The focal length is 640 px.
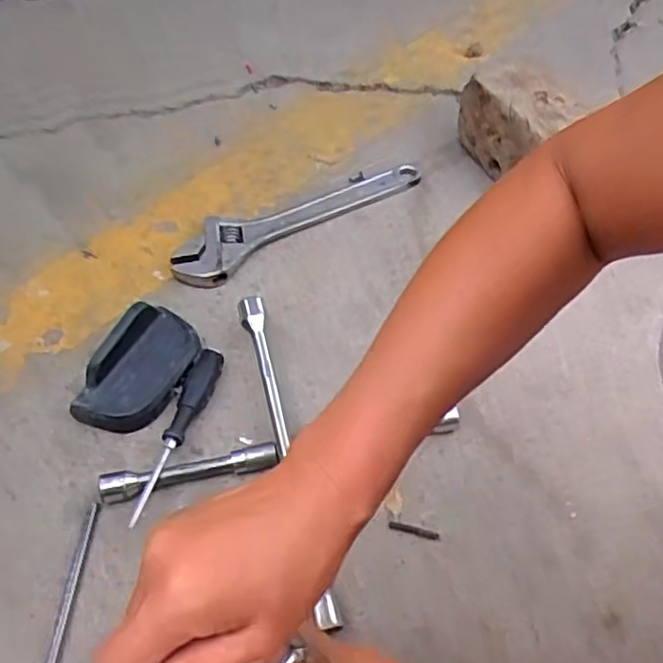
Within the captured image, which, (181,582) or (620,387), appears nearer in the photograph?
(181,582)

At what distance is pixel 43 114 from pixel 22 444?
501mm

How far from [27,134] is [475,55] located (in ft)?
2.498

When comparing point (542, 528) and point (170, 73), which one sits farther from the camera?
point (170, 73)

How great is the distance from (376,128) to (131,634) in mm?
860

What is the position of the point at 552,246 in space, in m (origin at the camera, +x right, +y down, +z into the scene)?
(0.119, -0.046, 0.346)

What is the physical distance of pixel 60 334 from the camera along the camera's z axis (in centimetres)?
71.6

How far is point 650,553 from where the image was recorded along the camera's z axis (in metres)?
0.586

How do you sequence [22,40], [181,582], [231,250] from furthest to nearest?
[22,40]
[231,250]
[181,582]

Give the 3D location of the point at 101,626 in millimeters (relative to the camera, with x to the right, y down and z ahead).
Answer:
(-195, 251, 545)

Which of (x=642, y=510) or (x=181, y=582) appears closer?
(x=181, y=582)

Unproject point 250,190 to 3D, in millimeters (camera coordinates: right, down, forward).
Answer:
(-107, -186, 847)

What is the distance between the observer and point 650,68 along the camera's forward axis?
4.112 ft

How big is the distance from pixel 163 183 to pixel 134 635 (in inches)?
27.27

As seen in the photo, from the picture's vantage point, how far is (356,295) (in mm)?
771

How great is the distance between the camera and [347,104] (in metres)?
1.025

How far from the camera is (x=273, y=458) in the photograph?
24.51 inches

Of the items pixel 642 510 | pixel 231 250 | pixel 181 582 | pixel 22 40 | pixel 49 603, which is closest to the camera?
pixel 181 582

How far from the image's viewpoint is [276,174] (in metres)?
0.880

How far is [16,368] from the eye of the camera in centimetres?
69.3

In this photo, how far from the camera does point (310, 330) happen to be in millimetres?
736

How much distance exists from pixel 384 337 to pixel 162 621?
0.172 m

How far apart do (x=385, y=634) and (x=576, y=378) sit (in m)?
0.339
